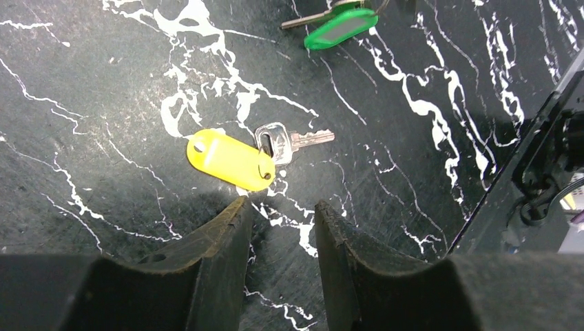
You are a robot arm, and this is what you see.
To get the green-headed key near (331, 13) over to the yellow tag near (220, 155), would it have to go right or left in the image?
left
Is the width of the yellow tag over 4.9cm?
nope
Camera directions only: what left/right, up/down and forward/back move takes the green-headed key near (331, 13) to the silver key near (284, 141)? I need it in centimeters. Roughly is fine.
left 3cm, down 7cm, forward 1cm
